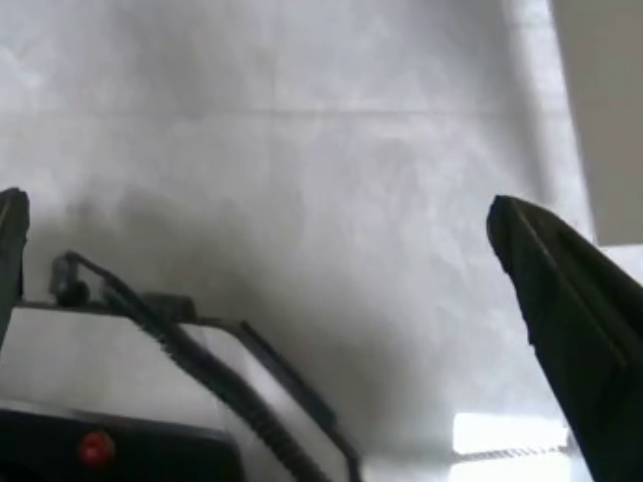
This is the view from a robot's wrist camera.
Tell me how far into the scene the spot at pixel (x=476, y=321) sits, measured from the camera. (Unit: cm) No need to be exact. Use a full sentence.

Along the camera's viewing axis, the spot at pixel (x=476, y=321) is 75 centimeters out.

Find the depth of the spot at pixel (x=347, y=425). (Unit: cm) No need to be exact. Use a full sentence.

The estimated depth of the spot at pixel (x=347, y=425) from the camera is 75 centimeters.

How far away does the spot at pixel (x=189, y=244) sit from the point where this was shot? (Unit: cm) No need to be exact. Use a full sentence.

In this image, the depth of the spot at pixel (x=189, y=244) is roughly 77 centimeters.

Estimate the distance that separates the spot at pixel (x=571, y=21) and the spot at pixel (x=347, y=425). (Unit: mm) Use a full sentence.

The distance of the spot at pixel (x=571, y=21) from the spot at pixel (x=347, y=425) is about 492 millimeters.

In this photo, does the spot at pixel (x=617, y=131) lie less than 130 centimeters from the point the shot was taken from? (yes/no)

yes

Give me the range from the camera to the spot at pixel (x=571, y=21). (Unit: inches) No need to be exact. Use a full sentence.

The spot at pixel (x=571, y=21) is at a depth of 23 inches.

